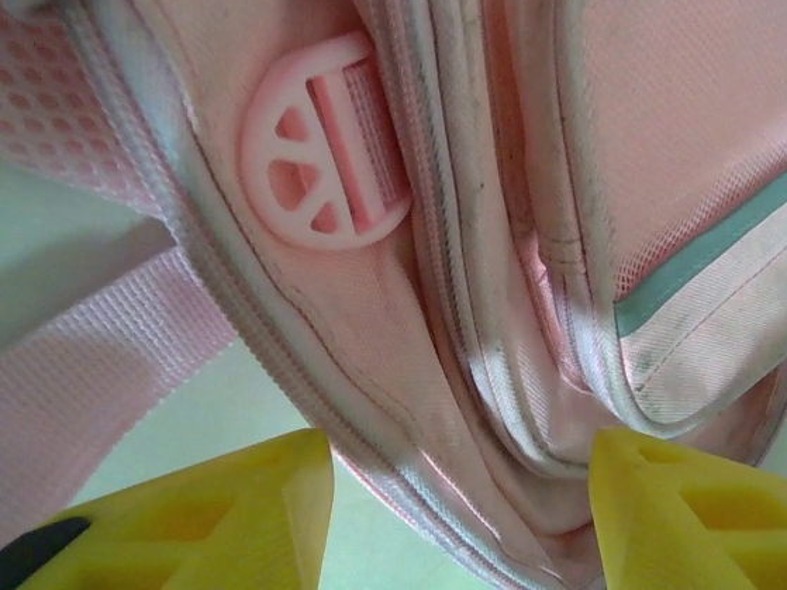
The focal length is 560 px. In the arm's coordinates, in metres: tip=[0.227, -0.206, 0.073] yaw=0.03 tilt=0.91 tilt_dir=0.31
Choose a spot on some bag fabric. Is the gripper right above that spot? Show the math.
Bag fabric: at (396, 203)
Where the gripper would land: (424, 440)
Error right in the image ~ -0.001 m
Error up in the image ~ 0.043 m
Image right, in the arm's axes = (cos(yaw), sin(yaw)) = (cos(0.03), sin(0.03)) = (1.000, 0.030)
Image up, in the arm's axes = (-sin(yaw), cos(yaw)) = (-0.030, 1.000)
Move = error right * image right + error up * image up = -0.001 * (1.000, 0.030) + 0.043 * (-0.030, 1.000) = (-0.002, 0.043) m
Goal = tip + move = (0.227, -0.206) + (-0.002, 0.043) = (0.225, -0.163) m
Distance to move = sqrt((-0.002)**2 + 0.043**2) = 0.043 m
Lined up (within 0.02 m)? 0.043 >= 0.02, so no
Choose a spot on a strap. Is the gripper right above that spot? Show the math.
Strap: at (89, 372)
Where the gripper would land: (424, 440)
Error right in the image ~ -0.037 m
Error up in the image ~ 0.013 m
Image right, in the arm's axes = (cos(yaw), sin(yaw)) = (cos(0.03), sin(0.03)) = (1.000, 0.030)
Image up, in the arm's axes = (-sin(yaw), cos(yaw)) = (-0.030, 1.000)
Move = error right * image right + error up * image up = -0.037 * (1.000, 0.030) + 0.013 * (-0.030, 1.000) = (-0.037, 0.012) m
Goal = tip + move = (0.227, -0.206) + (-0.037, 0.012) = (0.190, -0.194) m
Distance to move = sqrt((-0.037)**2 + 0.012**2) = 0.039 m
Lined up (within 0.02 m)? 0.039 >= 0.02, so no
